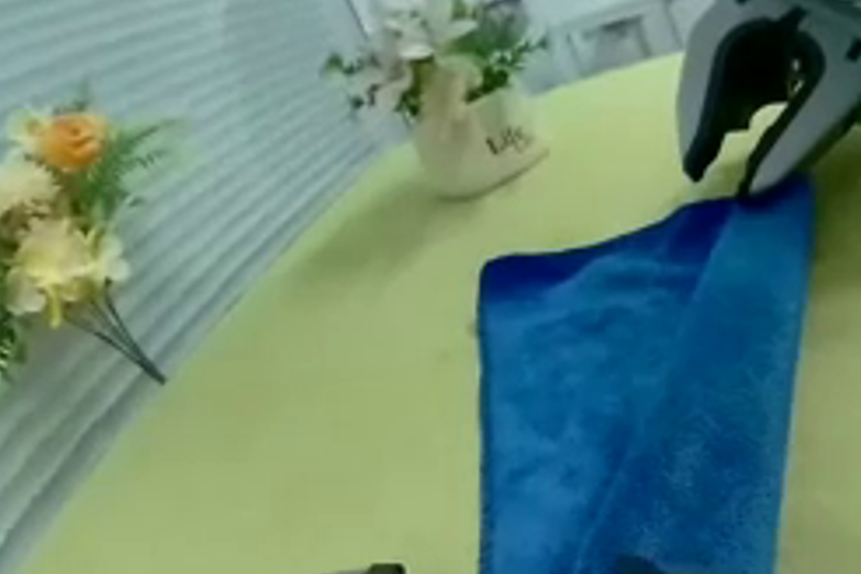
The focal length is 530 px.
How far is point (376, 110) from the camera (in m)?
0.423
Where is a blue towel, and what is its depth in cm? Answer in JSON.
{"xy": [638, 362], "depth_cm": 21.3}
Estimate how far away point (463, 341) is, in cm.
28.1
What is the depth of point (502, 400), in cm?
22.3
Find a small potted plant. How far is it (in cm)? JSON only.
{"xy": [442, 64], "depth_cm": 38.4}
